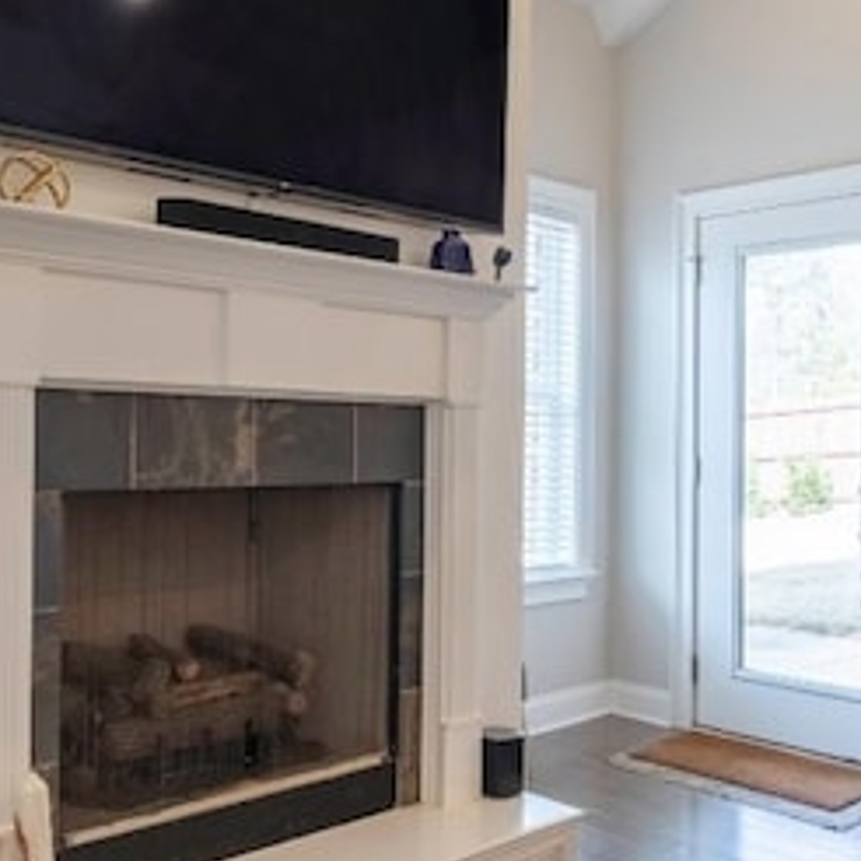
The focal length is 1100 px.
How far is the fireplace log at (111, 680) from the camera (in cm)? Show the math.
Edges: (61, 674), (172, 674)
Physical span ≈ 25.7 cm
Span in pixels = 172 - 61 = 111 px
Distance from the camera = focal length * physical span / span in pixels = 1100 * 25.7 / 111 = 254.7 cm
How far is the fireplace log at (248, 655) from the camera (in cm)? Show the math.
Edges: (183, 634), (313, 673)
Physical span ≈ 34.9 cm
Span in pixels = sqrt((313 - 183)^2 + (673 - 634)^2) = 136 px
Distance from the camera = focal length * physical span / span in pixels = 1100 * 34.9 / 136 = 282.3 cm
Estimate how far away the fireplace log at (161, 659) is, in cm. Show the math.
Edges: (126, 650), (205, 670)
Physical span ≈ 19.7 cm
Span in pixels = sqrt((205 - 126)^2 + (670 - 650)^2) = 81 px
Distance from the camera = focal length * physical span / span in pixels = 1100 * 19.7 / 81 = 267.5 cm
